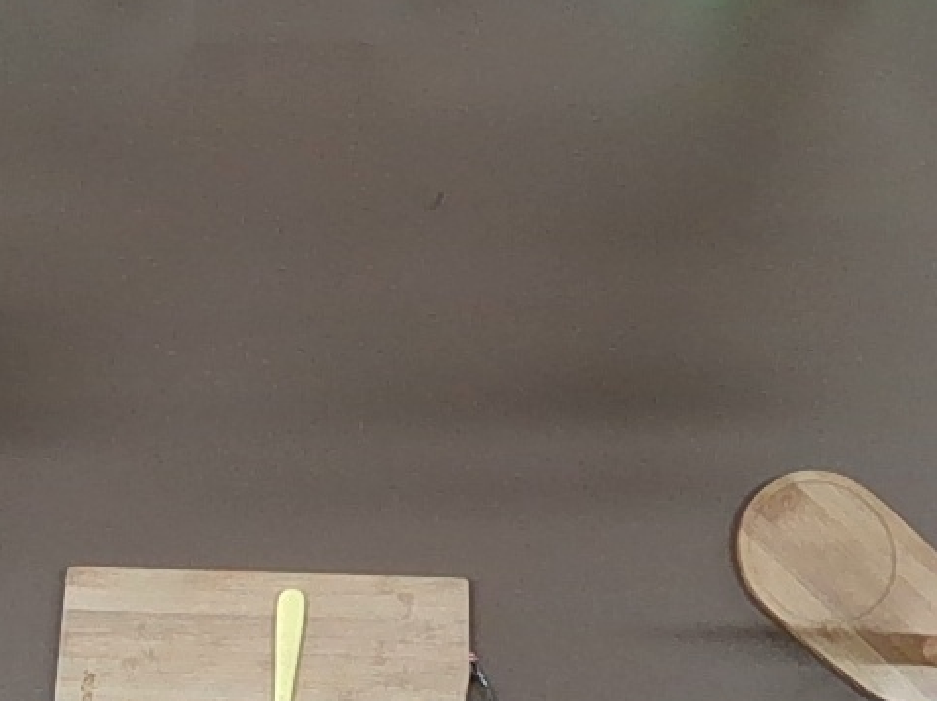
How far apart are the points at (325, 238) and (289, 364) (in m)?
0.128
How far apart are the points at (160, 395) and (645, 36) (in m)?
0.589
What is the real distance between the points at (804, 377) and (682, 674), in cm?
28.4
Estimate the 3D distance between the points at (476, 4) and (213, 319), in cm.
41.6
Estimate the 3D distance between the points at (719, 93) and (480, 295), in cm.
31.8
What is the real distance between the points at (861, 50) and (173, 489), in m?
0.782
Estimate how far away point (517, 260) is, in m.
1.173
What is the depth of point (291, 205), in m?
1.194
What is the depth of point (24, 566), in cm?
108.3
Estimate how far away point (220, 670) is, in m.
1.033
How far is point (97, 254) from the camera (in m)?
1.185
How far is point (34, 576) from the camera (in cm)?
108.1
